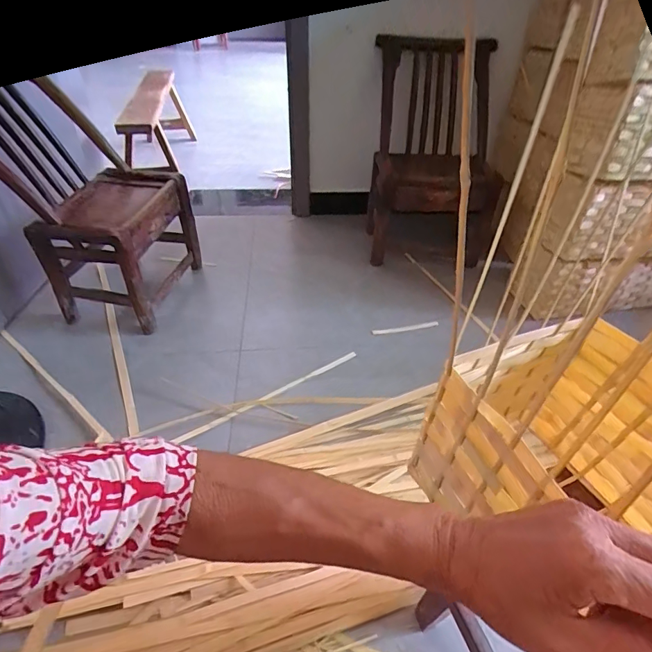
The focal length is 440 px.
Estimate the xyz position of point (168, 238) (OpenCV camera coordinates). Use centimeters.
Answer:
(-54.2, -29.9, 149.5)

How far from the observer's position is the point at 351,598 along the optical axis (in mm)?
707

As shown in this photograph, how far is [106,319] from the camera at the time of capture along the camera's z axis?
49.72 inches

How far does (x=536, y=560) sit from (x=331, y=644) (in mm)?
586

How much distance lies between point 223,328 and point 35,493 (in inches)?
42.54

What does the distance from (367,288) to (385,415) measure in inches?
22.58

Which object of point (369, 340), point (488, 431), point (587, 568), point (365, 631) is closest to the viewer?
point (587, 568)

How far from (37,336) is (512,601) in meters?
1.501

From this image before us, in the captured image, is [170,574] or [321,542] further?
[170,574]

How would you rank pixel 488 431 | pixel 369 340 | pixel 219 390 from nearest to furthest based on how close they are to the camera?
pixel 488 431 < pixel 219 390 < pixel 369 340

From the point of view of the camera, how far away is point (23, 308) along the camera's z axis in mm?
1361

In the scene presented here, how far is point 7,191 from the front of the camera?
1098mm

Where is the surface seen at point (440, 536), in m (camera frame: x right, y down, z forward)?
(0.070, 0.130, 0.268)

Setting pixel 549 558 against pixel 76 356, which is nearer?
pixel 549 558

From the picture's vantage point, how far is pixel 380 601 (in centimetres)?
70.7

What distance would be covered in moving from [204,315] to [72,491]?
1.132 m

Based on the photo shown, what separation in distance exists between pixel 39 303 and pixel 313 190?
3.732 feet

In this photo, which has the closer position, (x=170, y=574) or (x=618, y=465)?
(x=618, y=465)

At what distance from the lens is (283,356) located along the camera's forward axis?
1174 mm

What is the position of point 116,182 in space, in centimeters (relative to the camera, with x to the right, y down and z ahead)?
(-73.3, -50.3, 151.9)

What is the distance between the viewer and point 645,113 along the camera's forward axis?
3.151 ft

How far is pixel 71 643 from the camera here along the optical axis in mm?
673

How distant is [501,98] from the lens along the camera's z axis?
1.341 metres
